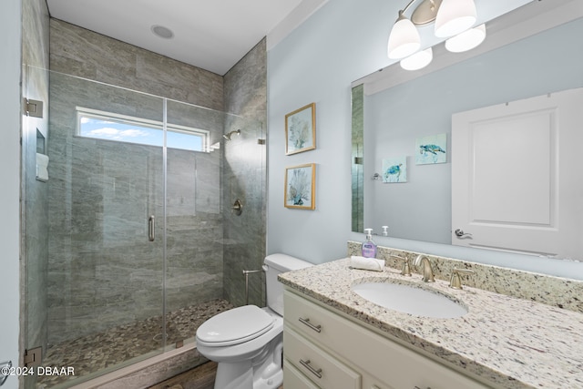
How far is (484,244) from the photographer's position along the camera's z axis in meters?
0.94

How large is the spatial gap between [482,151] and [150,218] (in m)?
2.30

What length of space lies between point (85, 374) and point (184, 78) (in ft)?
8.56

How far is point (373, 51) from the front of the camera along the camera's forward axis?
1331mm

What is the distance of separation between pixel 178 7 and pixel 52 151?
1.41m

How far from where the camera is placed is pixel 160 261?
83.4 inches

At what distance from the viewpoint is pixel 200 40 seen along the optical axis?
2209 mm

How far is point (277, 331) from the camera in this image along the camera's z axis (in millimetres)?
1501

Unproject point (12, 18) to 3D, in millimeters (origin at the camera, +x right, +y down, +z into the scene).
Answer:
(-1140, -718, 977)

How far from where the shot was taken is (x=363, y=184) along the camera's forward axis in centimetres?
135

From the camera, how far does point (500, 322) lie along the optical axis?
2.20 ft

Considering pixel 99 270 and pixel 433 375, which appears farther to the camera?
pixel 99 270

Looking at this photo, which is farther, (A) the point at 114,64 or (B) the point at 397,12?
(A) the point at 114,64

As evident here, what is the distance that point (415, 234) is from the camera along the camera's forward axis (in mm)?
1146

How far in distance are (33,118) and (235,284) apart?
1.88 meters

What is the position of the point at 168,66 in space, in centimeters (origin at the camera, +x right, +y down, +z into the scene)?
(-126, -132, 247)

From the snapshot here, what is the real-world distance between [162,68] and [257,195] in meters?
1.63

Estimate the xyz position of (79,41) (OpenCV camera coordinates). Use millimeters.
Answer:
(-1799, -1300, 2031)

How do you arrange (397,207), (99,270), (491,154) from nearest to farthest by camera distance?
(491,154) → (397,207) → (99,270)

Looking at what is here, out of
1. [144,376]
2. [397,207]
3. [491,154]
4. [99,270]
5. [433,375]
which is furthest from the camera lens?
[99,270]

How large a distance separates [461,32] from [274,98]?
4.57 ft

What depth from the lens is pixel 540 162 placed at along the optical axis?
81 centimetres

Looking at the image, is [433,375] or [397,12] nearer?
[433,375]
